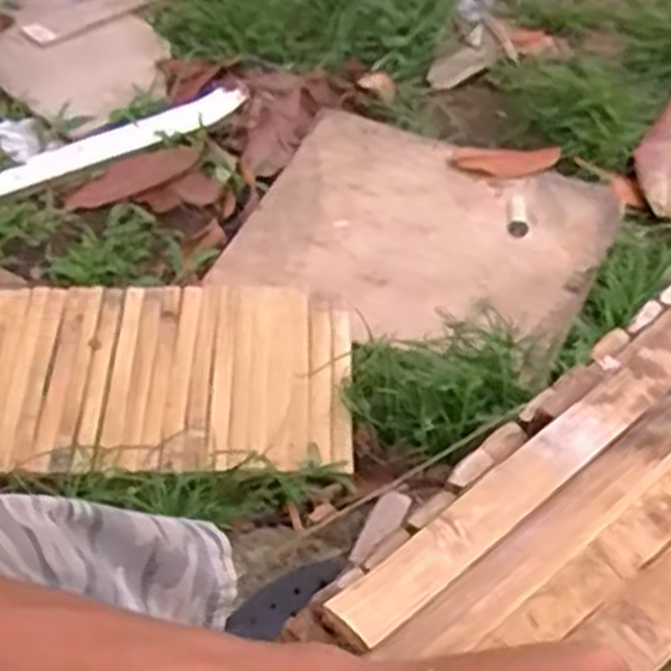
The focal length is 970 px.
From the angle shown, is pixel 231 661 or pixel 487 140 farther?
pixel 487 140

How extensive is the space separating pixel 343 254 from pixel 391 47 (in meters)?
0.486

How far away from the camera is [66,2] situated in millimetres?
1698

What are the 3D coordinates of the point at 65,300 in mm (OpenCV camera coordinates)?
(-333, -43, 1182)

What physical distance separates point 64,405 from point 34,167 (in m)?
0.450

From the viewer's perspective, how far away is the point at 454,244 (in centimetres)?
136.4

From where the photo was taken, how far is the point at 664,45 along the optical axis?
1685 mm

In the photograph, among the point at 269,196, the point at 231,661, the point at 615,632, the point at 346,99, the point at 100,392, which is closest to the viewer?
the point at 231,661

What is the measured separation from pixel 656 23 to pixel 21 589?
1.648 meters

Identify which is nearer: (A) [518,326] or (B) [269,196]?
(A) [518,326]

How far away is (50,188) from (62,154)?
68mm

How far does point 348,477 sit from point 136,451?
0.746ft

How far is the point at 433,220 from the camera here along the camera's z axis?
54.84 inches

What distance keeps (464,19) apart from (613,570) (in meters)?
1.472

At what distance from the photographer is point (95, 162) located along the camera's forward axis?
1419 mm

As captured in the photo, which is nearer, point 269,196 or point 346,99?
point 269,196

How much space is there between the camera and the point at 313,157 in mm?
1504

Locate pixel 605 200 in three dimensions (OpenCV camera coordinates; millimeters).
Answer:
(374, -183, 1460)

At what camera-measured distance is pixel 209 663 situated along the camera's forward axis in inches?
11.64

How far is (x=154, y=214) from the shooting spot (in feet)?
4.475

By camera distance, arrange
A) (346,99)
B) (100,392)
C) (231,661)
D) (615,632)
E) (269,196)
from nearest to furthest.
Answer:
1. (231,661)
2. (615,632)
3. (100,392)
4. (269,196)
5. (346,99)

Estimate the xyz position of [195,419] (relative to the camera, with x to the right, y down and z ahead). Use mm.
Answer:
(-157, 94, 1075)

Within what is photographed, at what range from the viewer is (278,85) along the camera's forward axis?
1602 mm
